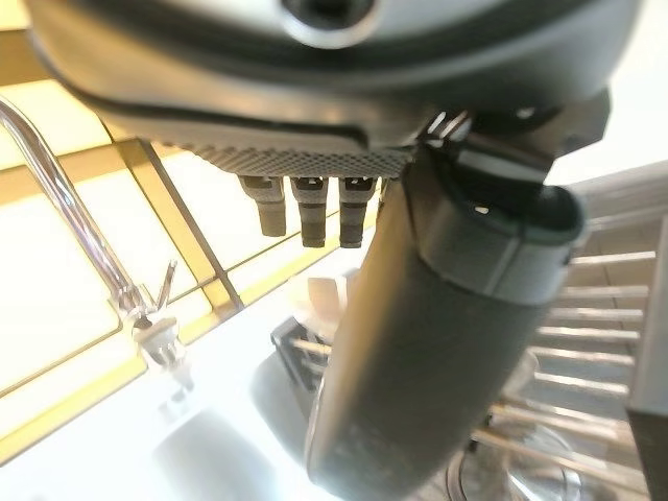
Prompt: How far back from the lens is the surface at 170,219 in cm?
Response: approx. 49.1 centimetres

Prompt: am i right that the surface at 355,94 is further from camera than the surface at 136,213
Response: no

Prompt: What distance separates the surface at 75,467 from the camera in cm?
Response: approx. 27.1 centimetres

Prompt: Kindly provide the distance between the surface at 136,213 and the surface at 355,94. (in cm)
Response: approx. 53.3 centimetres

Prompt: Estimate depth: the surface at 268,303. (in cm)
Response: approx. 42.7 centimetres

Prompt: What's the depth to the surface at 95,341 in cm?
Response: approx. 43.2 centimetres

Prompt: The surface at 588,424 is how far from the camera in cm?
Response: approx. 17.5 centimetres

